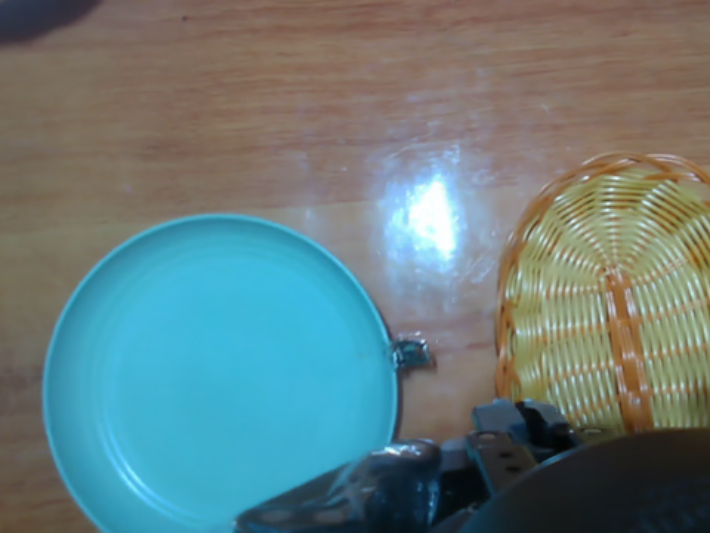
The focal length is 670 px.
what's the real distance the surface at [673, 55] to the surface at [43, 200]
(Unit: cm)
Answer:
38.6
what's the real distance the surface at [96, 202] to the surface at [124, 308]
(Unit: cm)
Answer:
7.0
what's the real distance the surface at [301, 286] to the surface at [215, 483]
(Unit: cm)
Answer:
12.3
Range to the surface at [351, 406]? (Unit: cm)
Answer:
38.7
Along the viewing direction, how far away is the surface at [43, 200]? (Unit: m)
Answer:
0.426
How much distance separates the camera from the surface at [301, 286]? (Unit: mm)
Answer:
394
